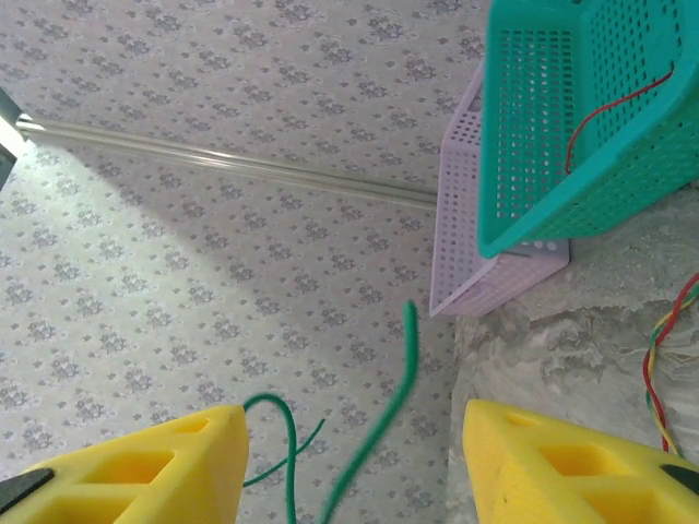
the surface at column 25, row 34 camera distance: 0.690 m
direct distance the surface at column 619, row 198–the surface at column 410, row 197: 0.624 m
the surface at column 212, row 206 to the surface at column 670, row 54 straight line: 0.775 m
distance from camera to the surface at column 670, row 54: 0.341 m
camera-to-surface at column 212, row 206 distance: 0.888 m
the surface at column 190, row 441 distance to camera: 0.073 m
